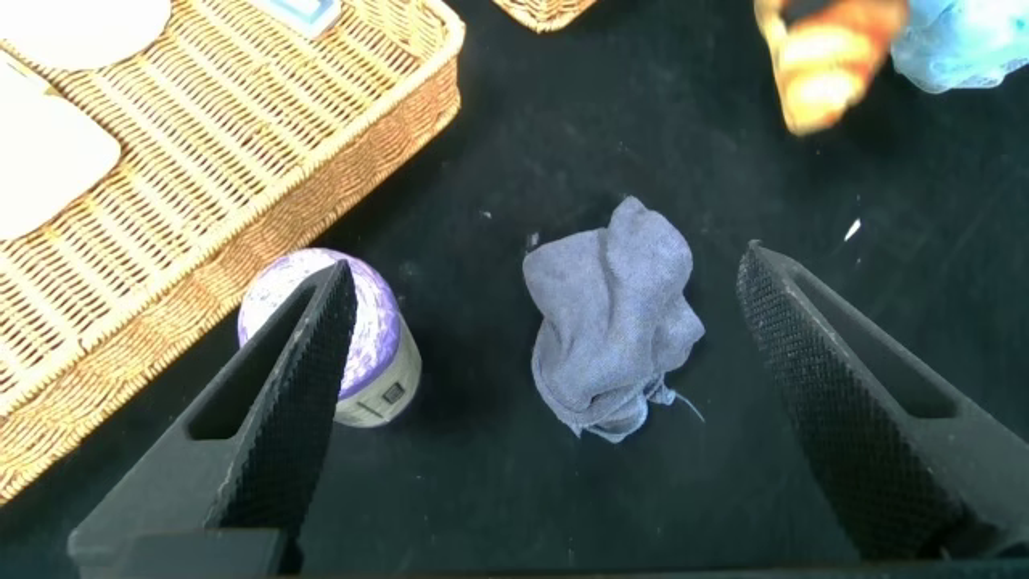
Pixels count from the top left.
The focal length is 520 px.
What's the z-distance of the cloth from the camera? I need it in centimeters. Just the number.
26.5
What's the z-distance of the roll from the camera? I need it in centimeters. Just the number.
20.2
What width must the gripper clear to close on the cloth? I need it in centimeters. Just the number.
8.9
